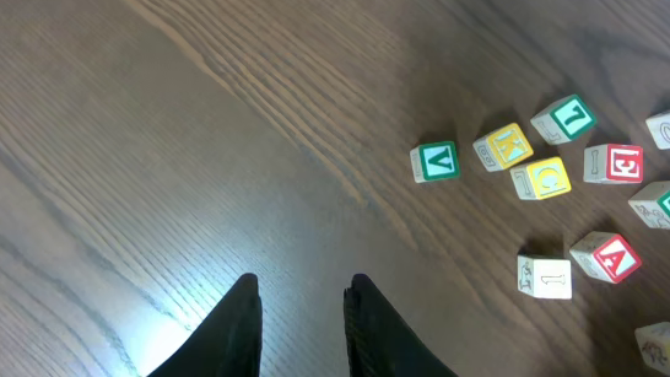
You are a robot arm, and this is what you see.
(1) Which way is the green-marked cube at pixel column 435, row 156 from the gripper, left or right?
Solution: Right.
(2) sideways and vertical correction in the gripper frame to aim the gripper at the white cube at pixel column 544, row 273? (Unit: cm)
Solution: Right 19.6 centimetres, down 15.1 centimetres.
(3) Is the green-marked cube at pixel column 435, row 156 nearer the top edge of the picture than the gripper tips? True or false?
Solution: True.
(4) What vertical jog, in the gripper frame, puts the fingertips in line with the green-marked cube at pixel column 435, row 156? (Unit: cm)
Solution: Down 7.3 centimetres.
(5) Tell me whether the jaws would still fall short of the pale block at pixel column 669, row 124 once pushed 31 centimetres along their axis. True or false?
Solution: False.
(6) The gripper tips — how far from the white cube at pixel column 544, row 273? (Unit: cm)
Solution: ~30.2 centimetres.
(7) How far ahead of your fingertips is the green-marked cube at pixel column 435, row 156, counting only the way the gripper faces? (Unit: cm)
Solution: ~22.6 centimetres.
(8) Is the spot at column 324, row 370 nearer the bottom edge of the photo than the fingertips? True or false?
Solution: True.
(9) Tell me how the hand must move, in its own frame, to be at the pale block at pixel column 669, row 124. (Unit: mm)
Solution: Right 316 millimetres, down 52 millimetres, forward 245 millimetres.
